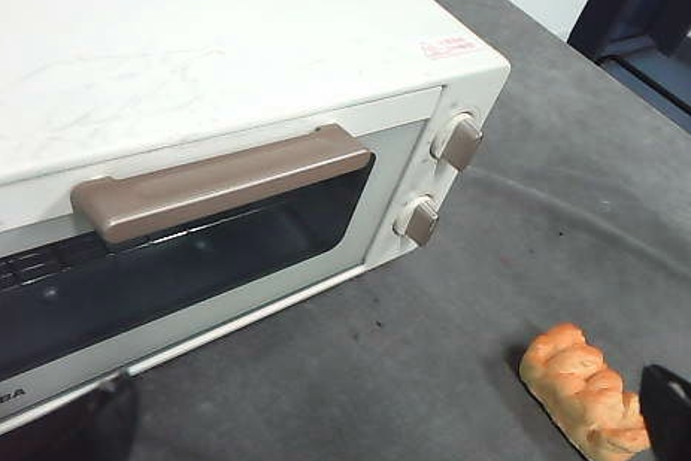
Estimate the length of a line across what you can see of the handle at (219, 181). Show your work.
Physical size ~ 13.2 cm
Endpoints: (84, 216), (363, 146)
Size in the image = sqrt((363 - 84)**2 + (216 - 146)**2) = 288 px
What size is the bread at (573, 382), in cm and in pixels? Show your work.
Physical size ~ 10.3 cm
Endpoints: (536, 337), (633, 454)
Size in the image = sqrt((633 - 536)**2 + (454 - 337)**2) = 152 px
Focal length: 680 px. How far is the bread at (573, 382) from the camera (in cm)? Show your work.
Depth = focal length * physical size / size in the image = 680 * 10.3 / 152 = 46.1 cm
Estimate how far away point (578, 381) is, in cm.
48.3
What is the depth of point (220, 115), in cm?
29.4
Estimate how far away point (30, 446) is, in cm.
9.2
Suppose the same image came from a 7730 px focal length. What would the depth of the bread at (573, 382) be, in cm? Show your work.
Depth = focal length * physical size / size in the image = 7730 * 10.3 / 152 = 523.8 cm
